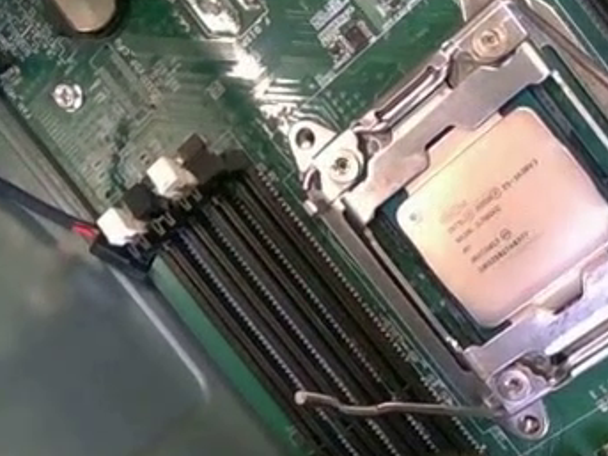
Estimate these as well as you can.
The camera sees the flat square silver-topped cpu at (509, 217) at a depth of 16 centimetres.
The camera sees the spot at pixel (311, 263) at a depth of 18 centimetres.
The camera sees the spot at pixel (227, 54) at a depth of 19 centimetres.
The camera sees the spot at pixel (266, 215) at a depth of 18 centimetres.
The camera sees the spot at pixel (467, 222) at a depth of 16 centimetres.
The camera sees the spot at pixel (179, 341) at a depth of 20 centimetres.
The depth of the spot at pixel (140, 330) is 20 centimetres.
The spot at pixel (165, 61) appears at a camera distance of 19 centimetres.
